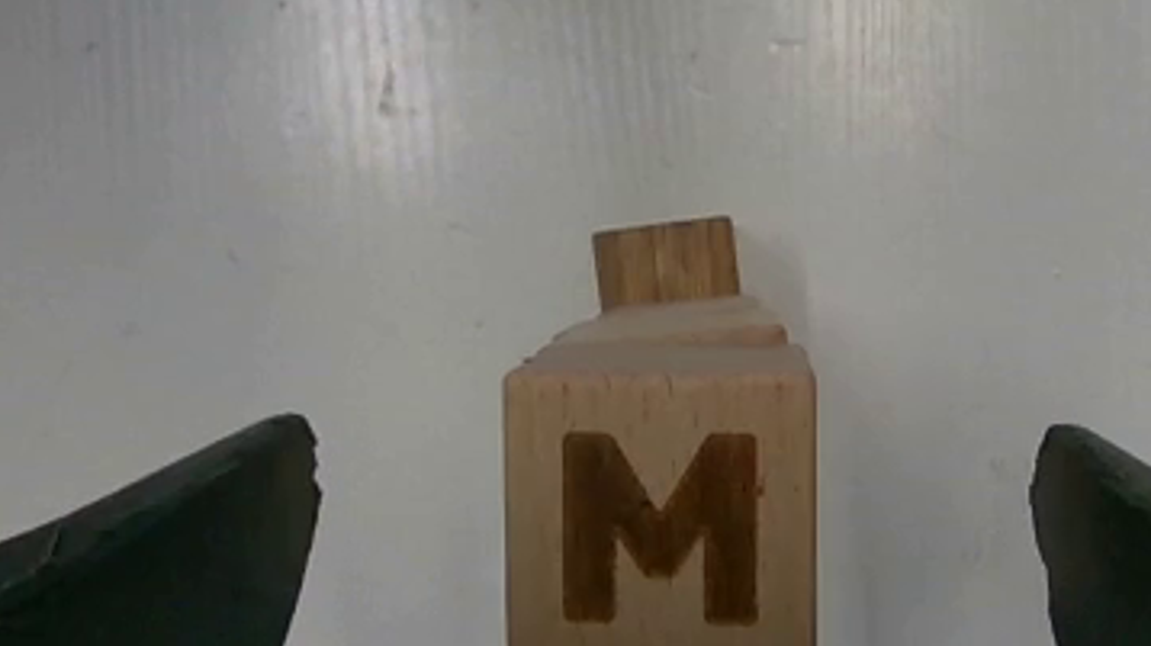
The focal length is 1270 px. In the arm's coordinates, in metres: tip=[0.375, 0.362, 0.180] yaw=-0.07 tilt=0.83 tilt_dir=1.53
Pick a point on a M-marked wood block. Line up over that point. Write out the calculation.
M-marked wood block: pixel (660, 425)
Where the gripper would land: (673, 448)
Error right in the picture ≈ 0.001 m
Error up in the picture ≈ 0.008 m
Picture right, in the arm's axes = (cos(yaw), sin(yaw)) = (cos(-0.07), sin(-0.07)) = (0.998, -0.070)
Picture up, in the arm's axes = (-sin(yaw), cos(yaw)) = (0.070, 0.998)
Move = error right × picture right + error up × picture up = 0.001 × (0.998, -0.070) + 0.008 × (0.070, 0.998) = (0.002, 0.008) m
New position = tip + move = (0.375, 0.362) + (0.002, 0.008) = (0.377, 0.370) m
Distance to move = √(0.002² + 0.008²) = 0.008 m
Lined up before the move (within 0.02 m)? 0.008 < 0.02, so yes
